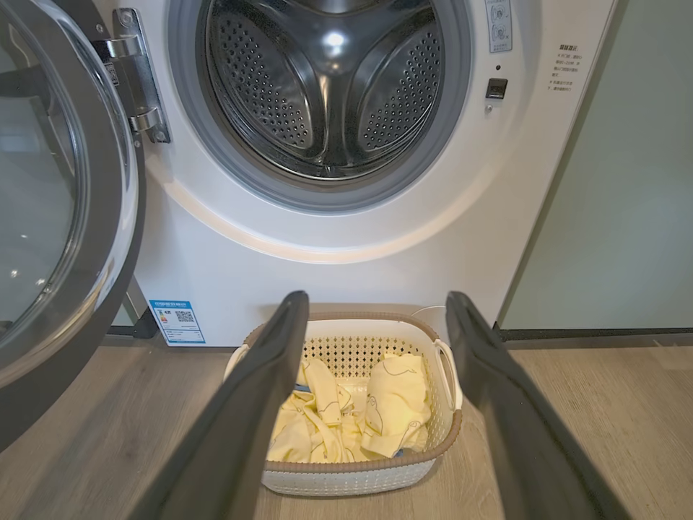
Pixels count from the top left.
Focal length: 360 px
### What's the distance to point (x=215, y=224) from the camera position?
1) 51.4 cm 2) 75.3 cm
1) 51.4 cm

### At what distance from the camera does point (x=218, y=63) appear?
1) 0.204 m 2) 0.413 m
2) 0.413 m

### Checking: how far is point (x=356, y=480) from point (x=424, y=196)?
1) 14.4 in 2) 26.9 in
1) 14.4 in

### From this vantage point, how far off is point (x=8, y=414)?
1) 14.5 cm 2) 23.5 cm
2) 23.5 cm

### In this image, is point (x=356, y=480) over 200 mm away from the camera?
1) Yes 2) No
1) Yes

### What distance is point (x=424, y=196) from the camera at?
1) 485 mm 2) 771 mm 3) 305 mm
1) 485 mm

